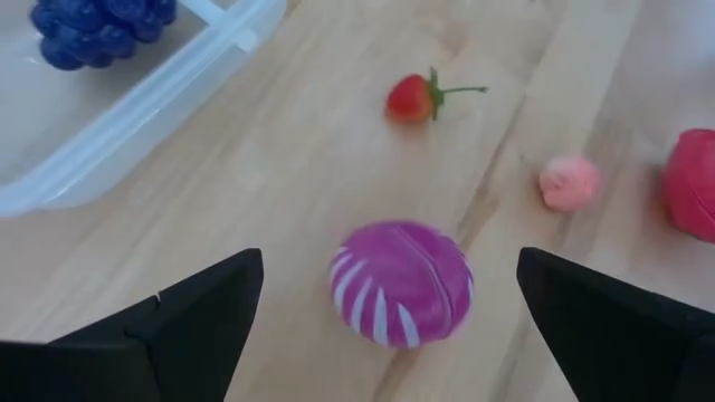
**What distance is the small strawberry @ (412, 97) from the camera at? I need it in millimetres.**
185

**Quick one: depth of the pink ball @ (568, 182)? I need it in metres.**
0.181

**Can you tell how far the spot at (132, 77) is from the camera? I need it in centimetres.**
17.8

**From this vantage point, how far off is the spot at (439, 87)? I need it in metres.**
0.210

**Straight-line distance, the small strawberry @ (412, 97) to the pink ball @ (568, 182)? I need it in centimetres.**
8.9

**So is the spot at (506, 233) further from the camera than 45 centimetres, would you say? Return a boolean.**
false

